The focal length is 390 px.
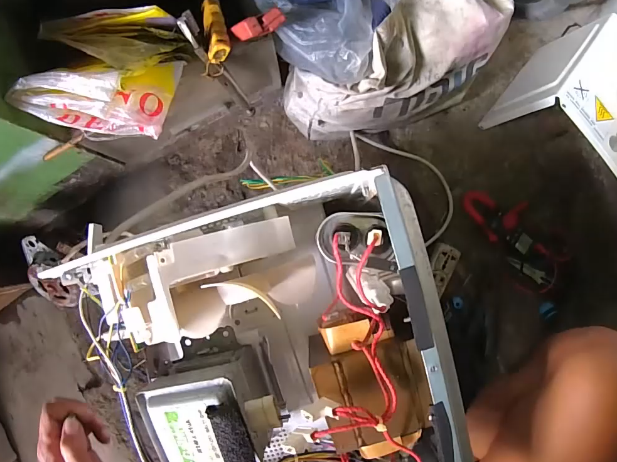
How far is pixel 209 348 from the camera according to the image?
0.308 metres

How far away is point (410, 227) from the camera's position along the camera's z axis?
0.717 ft

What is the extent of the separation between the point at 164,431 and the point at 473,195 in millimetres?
614

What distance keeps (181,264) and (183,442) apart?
4.51 inches

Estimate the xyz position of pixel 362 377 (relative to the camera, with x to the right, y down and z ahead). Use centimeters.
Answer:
(3.3, 9.1, 22.8)

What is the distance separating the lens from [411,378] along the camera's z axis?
8.98 inches

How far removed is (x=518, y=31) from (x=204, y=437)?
89.4cm

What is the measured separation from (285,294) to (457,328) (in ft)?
1.544

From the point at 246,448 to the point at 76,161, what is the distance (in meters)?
0.503

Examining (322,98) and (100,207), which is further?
(100,207)

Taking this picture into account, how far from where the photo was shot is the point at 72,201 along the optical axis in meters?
0.649

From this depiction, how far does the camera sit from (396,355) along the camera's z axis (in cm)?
22.9

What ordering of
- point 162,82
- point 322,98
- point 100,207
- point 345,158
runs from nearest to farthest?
point 162,82
point 322,98
point 345,158
point 100,207

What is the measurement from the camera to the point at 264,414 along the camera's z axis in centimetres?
22.6

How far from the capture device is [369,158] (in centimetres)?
67.9

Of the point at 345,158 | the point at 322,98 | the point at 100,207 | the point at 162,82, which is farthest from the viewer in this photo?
the point at 100,207

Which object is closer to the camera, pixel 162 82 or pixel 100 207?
pixel 162 82

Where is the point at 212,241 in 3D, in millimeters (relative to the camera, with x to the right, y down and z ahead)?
(-60, 6, 237)

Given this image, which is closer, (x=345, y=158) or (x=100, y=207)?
(x=345, y=158)

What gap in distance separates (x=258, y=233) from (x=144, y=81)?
0.836ft

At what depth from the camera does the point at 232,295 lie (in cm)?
26.0

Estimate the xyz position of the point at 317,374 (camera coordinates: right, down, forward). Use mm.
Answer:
(5, 89, 228)

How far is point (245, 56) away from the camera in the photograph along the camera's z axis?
0.474 m
